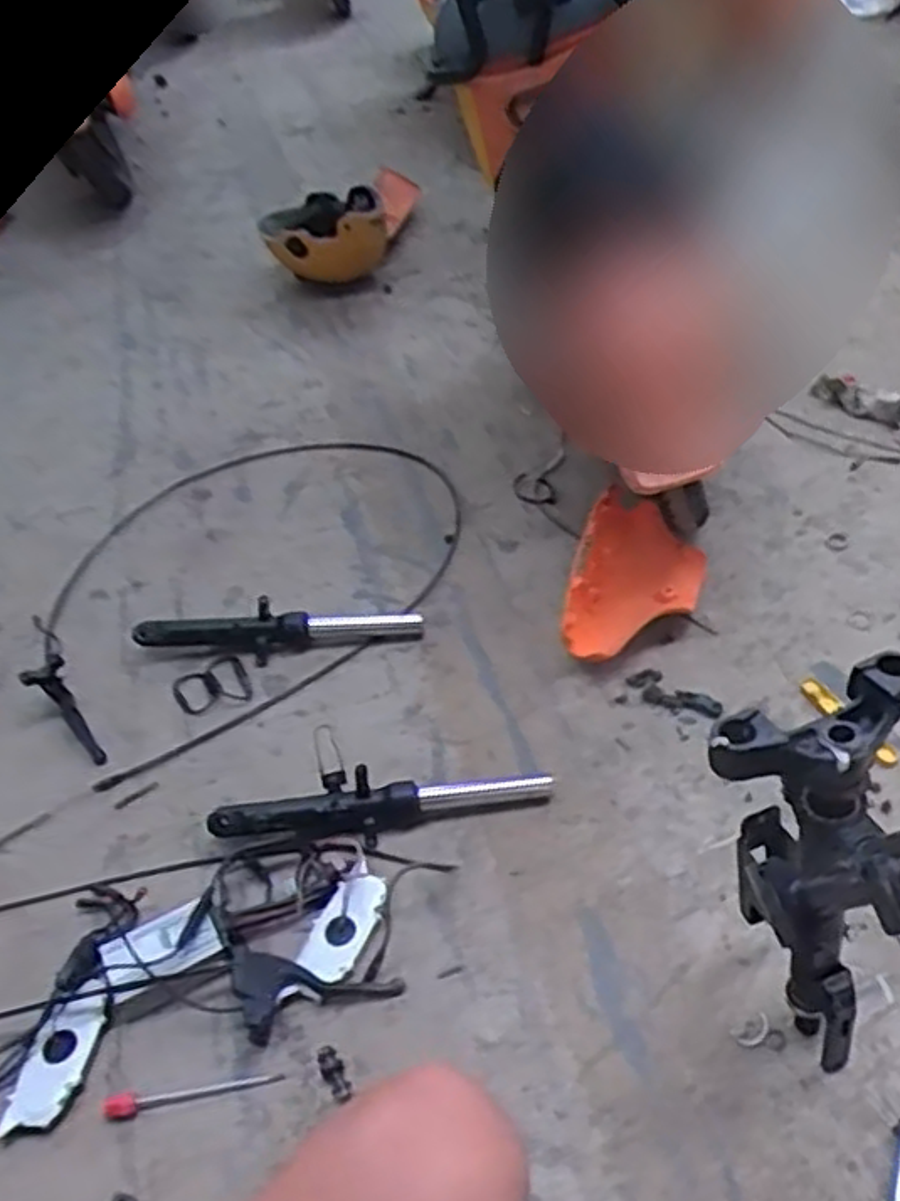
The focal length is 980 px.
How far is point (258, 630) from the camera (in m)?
1.235
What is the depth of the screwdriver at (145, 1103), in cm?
86.1
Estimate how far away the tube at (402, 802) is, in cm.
104.9
